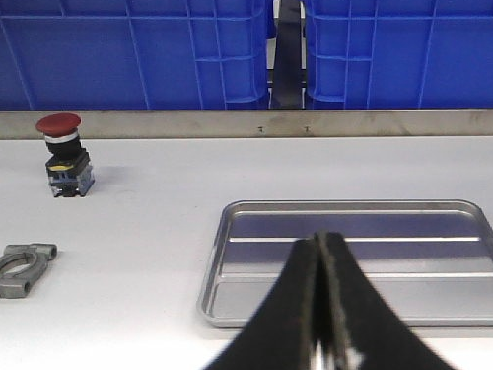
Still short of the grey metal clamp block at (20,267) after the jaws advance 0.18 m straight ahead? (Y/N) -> Y
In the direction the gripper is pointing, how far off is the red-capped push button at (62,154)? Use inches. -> The red-capped push button at (62,154) is 13.0 in ahead.
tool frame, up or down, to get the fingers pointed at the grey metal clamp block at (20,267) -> In the gripper frame, pointing straight at the grey metal clamp block at (20,267) requires the gripper to move down.
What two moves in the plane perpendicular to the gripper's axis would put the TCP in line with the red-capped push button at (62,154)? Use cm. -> To line the gripper up with the red-capped push button at (62,154) in its own frame, it should move 24.1 cm to the left and 10.5 cm down.
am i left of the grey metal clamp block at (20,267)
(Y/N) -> N
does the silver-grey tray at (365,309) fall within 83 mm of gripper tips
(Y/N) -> Y
